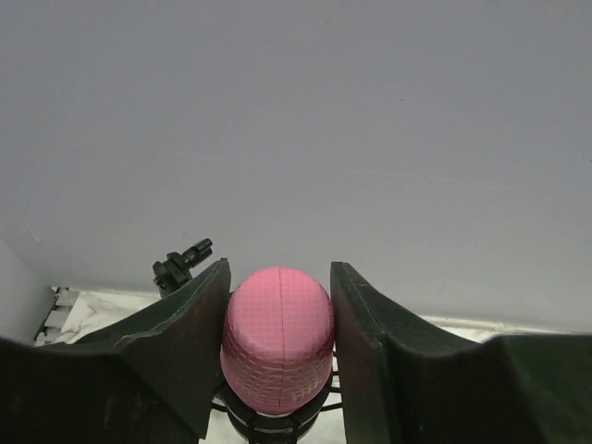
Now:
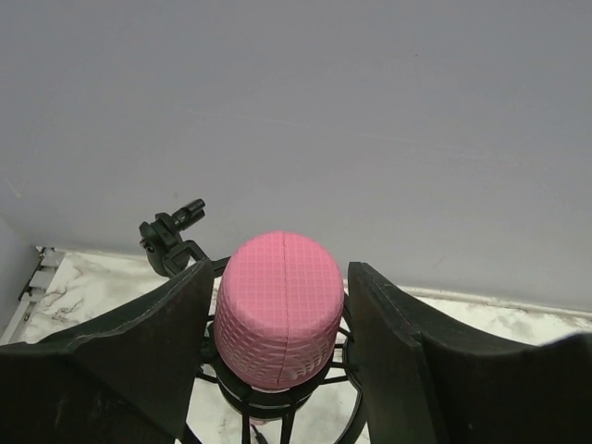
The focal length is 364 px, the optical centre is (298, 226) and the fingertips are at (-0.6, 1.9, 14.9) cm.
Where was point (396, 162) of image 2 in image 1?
[392, 196]
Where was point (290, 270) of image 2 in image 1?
[285, 300]
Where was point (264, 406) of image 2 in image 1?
[268, 430]
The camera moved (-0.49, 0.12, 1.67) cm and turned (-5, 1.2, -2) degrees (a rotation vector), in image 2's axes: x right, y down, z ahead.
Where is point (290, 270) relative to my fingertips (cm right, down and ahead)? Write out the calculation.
Match in image 1: (285, 300)
Lens distortion: small
With the camera's turn undone = (285, 300) rotated by (5, -1.2, 2) degrees = (276, 267)
Disparity in x = 276 - 290 = -14 px
Pixels from centre = 276 - 298 = -22 px
Depth = (focal length * move right - pixels from centre * move ahead) / disparity = (364 * (-0.49) - (-22) * 1.67) / (-14) = (-178.36 - (-36.74)) / (-14) = -141.62 / (-14) = 10.1 cm
Right of the camera = (x - centre x) * depth / focal length = (290 - 298) * 10.1 / 364 = -0.2 cm
Down from the camera = (y - centre y) * depth / focal length = (270 - 226) * 10.1 / 364 = 1.2 cm
From the fingertips = (right, down, depth) - fingertips = (-0.2, 1.2, 10.1) - (-0.6, 1.9, 14.9) = (0.4, -0.7, -4.8) cm
Between the fingers? no
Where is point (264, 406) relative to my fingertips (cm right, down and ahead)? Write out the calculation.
Match in image 1: (268, 430)
Lens distortion: small
With the camera's turn undone = (268, 430) rotated by (5, -1.2, 2) degrees = (255, 389)
Disparity in y = 389 - 406 = -17 px
Pixels from centre = 389 - 226 = 163 px
Depth = (focal length * move down - pixels from centre * move ahead) / disparity = (364 * 0.12 - 163 * 1.67) / (-17) = (43.68 - 272.21) / (-17) = -228.53 / (-17) = 13.4 cm
Right of the camera = (x - centre x) * depth / focal length = (264 - 298) * 13.4 / 364 = -1.3 cm
Down from the camera = (y - centre y) * depth / focal length = (406 - 226) * 13.4 / 364 = 6.6 cm
From the fingertips = (right, down, depth) - fingertips = (-1.3, 6.6, 13.4) - (-0.6, 1.9, 14.9) = (-0.7, 4.7, -1.5) cm
Between the fingers? no
